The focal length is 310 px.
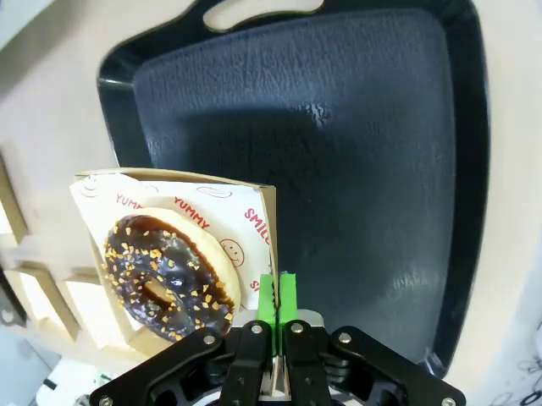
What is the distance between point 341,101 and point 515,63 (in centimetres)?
14.5

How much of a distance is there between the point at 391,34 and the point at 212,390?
0.225 m

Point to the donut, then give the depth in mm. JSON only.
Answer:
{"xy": [165, 283], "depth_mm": 145}

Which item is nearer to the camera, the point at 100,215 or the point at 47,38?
the point at 100,215

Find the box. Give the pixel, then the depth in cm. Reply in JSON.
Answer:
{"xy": [246, 212], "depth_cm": 13.7}

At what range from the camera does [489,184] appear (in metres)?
0.206

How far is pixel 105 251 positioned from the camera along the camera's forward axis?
15.3 cm

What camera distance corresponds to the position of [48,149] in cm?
27.7

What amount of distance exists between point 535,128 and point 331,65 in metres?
0.174

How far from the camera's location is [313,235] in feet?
0.827

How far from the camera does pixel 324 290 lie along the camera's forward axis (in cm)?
27.4

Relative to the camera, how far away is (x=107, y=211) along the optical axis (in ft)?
0.476

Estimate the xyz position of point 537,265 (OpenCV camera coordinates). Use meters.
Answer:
(0.262, 0.055, 0.223)

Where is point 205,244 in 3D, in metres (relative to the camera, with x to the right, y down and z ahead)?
(-0.032, 0.015, 0.136)

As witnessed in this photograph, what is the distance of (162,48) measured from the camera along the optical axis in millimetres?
206

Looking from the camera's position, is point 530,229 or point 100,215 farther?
point 530,229

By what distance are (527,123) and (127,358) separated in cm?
60.2

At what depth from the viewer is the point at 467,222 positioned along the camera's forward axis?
20.6 cm

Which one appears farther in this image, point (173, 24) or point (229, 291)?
point (173, 24)
